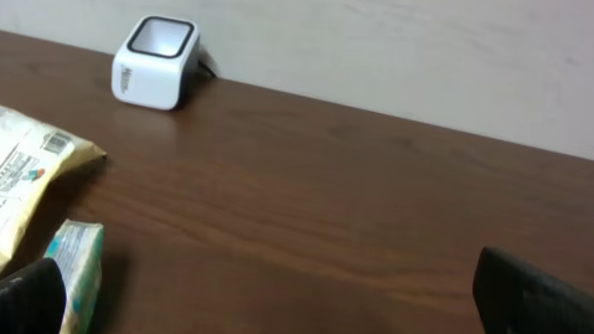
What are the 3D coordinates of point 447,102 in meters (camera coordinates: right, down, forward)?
(0.217, -0.095, 0.602)

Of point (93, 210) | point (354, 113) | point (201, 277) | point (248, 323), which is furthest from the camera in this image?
point (354, 113)

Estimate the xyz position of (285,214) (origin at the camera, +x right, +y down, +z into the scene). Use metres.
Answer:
(-0.012, 0.044, 0.386)

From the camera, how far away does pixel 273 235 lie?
35.8 cm

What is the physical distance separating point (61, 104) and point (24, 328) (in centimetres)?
47.0

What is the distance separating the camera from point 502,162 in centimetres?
56.7

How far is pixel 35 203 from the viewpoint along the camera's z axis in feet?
0.921

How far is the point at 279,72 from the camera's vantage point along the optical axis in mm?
609

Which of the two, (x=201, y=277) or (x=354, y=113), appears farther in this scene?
(x=354, y=113)

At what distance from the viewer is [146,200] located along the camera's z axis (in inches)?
14.19

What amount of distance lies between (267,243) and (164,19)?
361 mm

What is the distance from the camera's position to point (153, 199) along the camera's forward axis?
1.193ft

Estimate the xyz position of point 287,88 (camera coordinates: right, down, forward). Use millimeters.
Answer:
(-17, -122, 622)

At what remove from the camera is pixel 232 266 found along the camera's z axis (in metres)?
0.319

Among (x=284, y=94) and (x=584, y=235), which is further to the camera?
(x=284, y=94)

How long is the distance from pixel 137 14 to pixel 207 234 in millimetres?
416

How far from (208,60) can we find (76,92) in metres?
0.202

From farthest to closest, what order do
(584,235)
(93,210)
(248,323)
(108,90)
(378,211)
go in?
(108,90) > (584,235) > (378,211) > (93,210) > (248,323)

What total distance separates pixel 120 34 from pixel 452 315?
1.917ft

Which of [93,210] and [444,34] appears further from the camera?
[444,34]

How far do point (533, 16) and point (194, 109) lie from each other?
455mm

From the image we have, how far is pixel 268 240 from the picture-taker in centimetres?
35.1

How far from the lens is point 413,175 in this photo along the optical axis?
49.0cm
